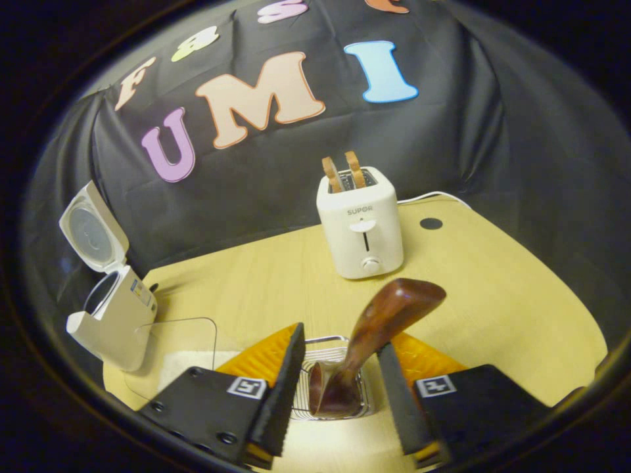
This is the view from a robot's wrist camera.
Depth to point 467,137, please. 51cm
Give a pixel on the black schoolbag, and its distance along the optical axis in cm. Not visible
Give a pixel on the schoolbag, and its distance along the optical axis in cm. Can't see any schoolbag
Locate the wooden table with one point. 499,309
